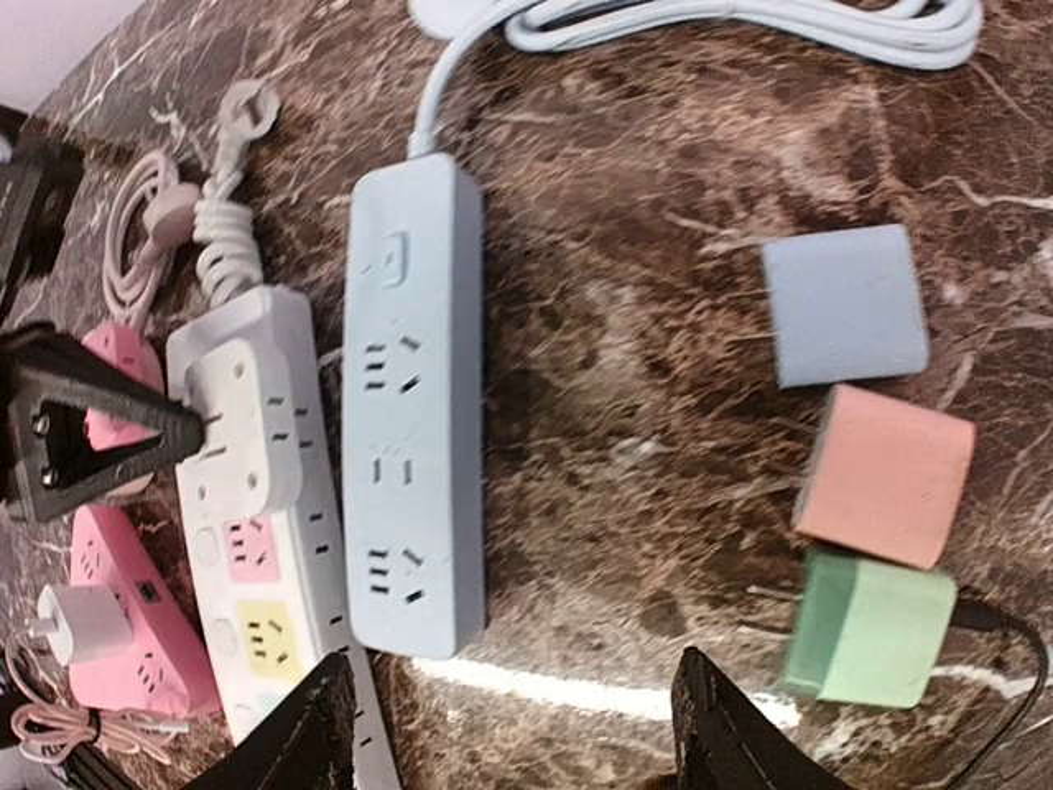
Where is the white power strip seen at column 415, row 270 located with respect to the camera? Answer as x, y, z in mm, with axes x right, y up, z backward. (-32, 41, -182)
